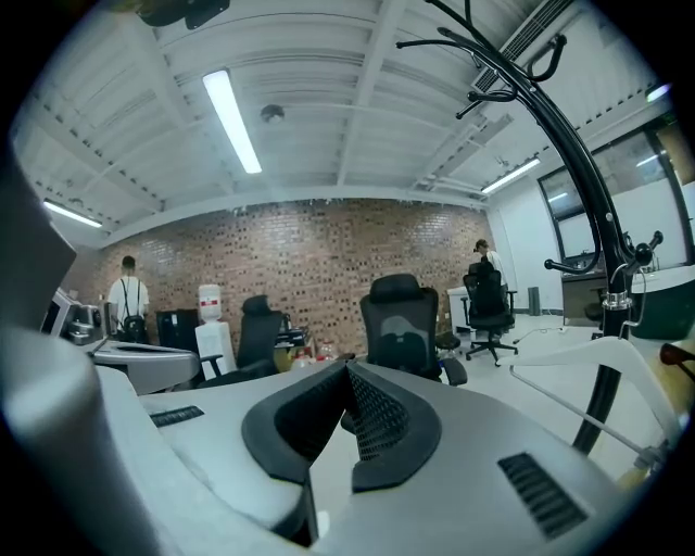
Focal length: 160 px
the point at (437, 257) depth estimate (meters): 3.81
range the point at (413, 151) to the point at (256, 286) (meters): 4.17
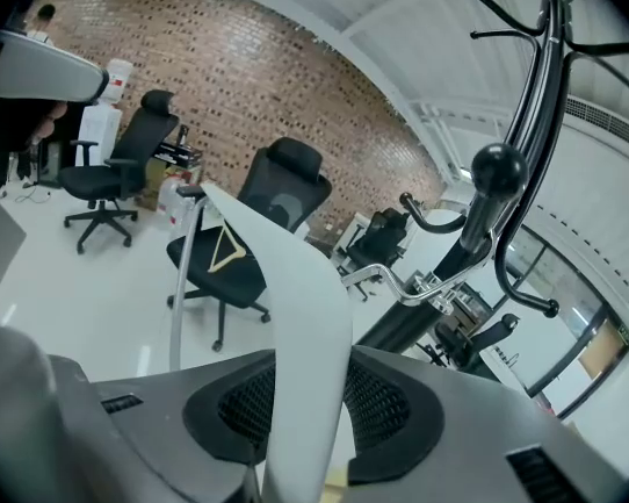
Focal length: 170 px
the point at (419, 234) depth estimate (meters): 5.57
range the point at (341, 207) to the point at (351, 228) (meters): 0.65
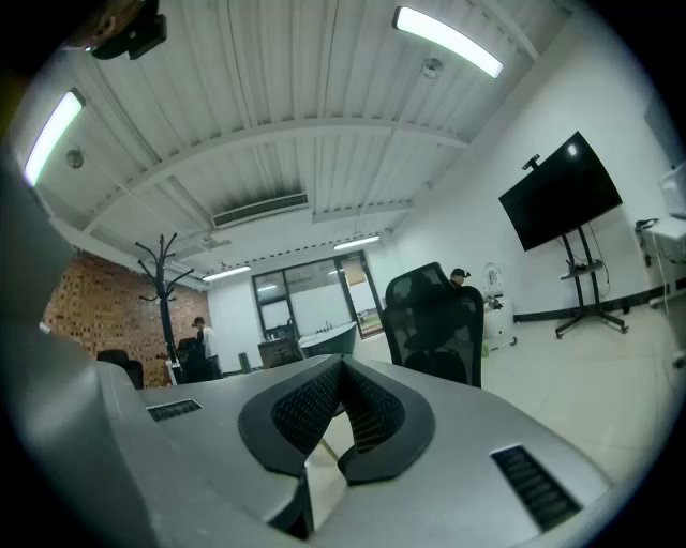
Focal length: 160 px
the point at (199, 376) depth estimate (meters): 2.76
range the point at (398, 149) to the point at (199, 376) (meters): 6.57
